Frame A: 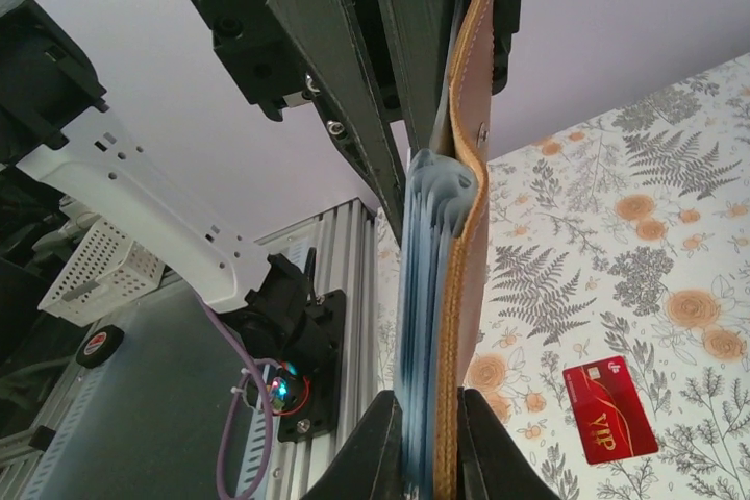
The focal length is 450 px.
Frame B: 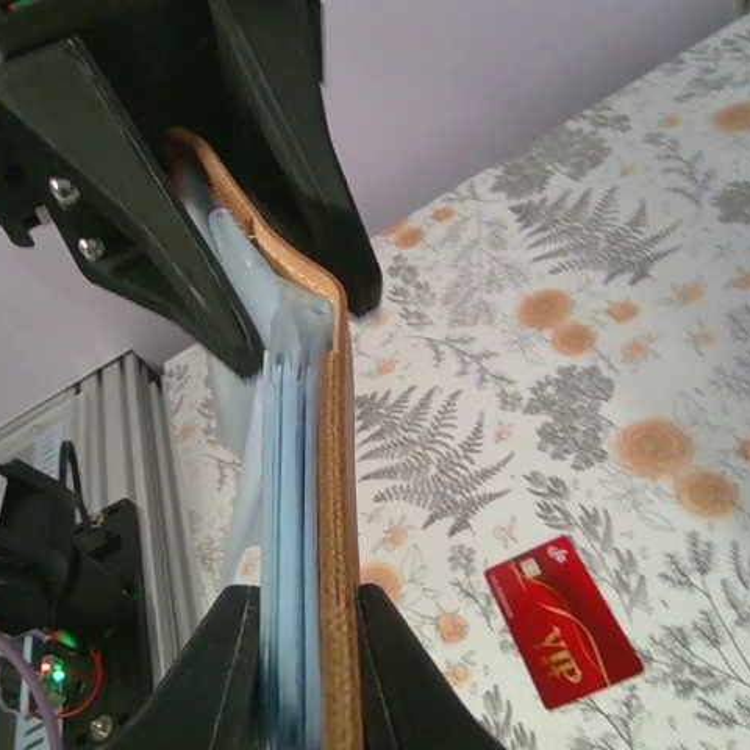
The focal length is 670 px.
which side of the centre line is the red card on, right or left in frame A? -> right
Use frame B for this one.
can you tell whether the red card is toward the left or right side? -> right
